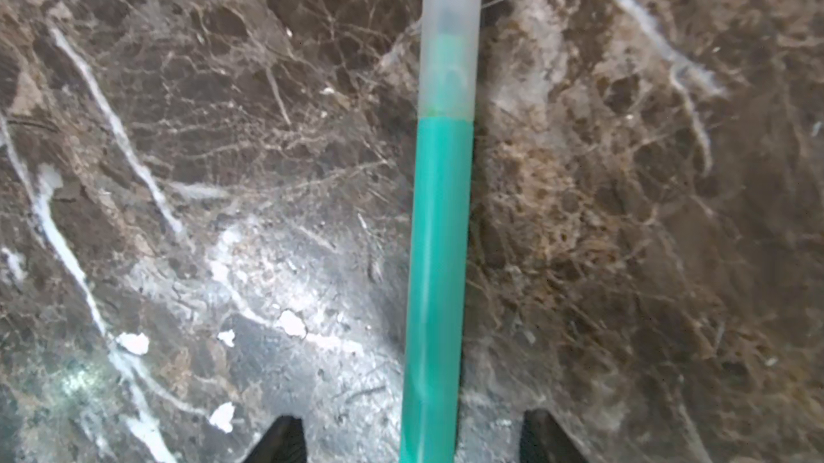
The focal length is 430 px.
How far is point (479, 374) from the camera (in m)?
0.124
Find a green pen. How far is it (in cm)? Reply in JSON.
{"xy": [438, 243], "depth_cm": 11.2}
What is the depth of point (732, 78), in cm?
10.8
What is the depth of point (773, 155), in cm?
10.7
